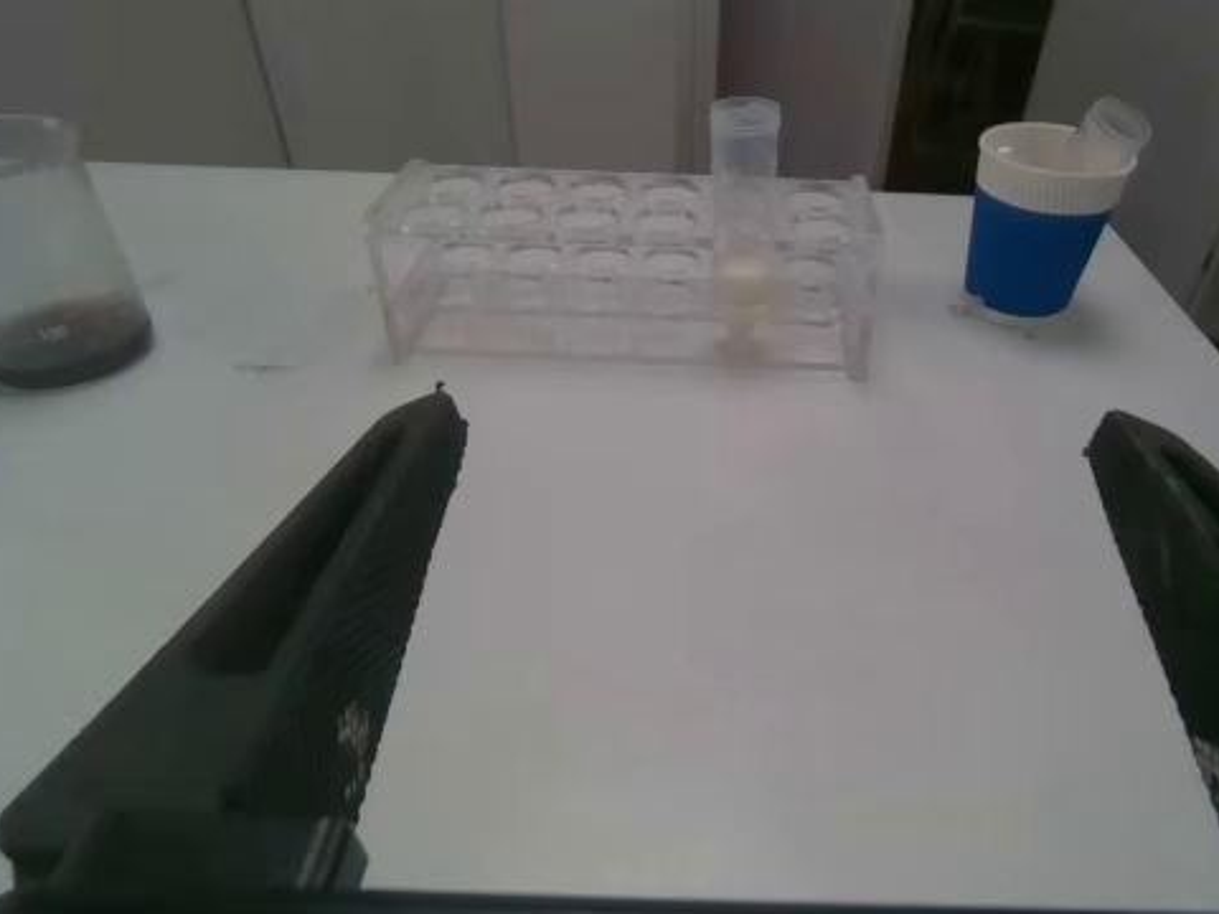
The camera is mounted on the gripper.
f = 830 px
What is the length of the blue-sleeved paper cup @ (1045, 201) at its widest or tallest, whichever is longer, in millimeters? 102 millimeters
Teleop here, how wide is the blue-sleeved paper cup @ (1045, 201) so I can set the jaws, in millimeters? 63 millimeters
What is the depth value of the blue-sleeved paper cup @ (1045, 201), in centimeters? 40.4 centimeters
